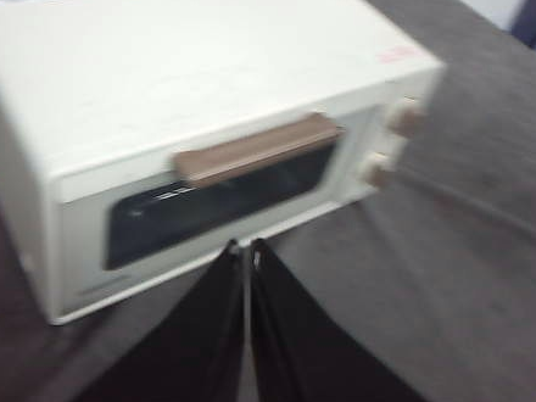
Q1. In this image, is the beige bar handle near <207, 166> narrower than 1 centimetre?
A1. no

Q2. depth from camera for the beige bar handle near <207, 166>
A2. ~35.6 centimetres

